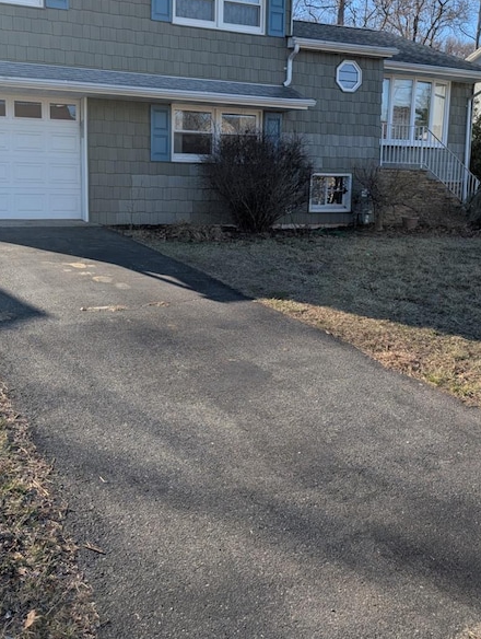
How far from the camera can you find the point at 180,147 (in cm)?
1305

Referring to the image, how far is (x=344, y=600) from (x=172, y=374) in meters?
2.51

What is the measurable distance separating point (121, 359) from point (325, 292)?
3.23m

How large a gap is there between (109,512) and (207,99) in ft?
35.4

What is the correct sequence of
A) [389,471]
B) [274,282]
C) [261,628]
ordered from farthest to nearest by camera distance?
[274,282], [389,471], [261,628]

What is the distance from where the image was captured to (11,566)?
248 cm

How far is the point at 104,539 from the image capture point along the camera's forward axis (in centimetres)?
272

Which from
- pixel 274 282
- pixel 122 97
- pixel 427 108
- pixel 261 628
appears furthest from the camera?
pixel 427 108

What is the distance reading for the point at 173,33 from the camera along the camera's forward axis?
41.6 ft

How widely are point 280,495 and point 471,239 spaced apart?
11213mm

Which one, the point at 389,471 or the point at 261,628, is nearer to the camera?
the point at 261,628

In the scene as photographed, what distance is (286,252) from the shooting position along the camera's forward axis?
10348 mm

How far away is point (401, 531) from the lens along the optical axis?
2.89 metres

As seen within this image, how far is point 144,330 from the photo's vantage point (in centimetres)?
571

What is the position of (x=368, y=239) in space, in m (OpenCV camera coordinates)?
(2.58, -1.63, 12.61)

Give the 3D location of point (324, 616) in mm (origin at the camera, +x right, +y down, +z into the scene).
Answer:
(303, 1078, 2359)

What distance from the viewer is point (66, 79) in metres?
11.1

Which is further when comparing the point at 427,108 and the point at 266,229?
the point at 427,108

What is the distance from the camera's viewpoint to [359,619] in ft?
7.72

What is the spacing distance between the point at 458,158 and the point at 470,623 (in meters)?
16.0

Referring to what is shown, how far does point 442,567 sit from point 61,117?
37.7ft

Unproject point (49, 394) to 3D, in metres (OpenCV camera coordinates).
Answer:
(-1.28, 0.50, 4.17)

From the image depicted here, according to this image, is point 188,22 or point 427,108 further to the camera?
point 427,108
